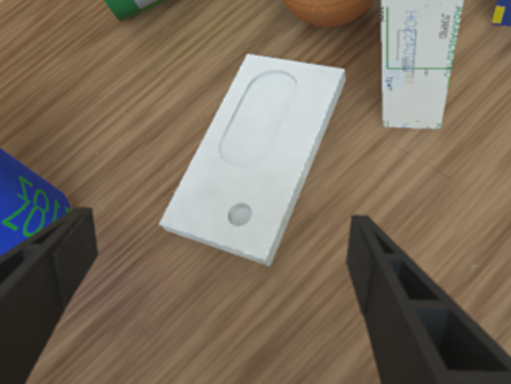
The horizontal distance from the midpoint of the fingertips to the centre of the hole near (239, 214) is 0.035 metres.
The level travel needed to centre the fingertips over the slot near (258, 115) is 0.085 metres.
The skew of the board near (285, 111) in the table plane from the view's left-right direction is 67 deg.
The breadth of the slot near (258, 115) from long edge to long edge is 0.027 metres.
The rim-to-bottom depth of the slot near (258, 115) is 0.003 metres.
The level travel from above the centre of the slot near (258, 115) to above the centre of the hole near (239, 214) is 0.053 metres.
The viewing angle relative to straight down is 30 deg.
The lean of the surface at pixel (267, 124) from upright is 90 deg.
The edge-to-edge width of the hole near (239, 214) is 0.011 metres.
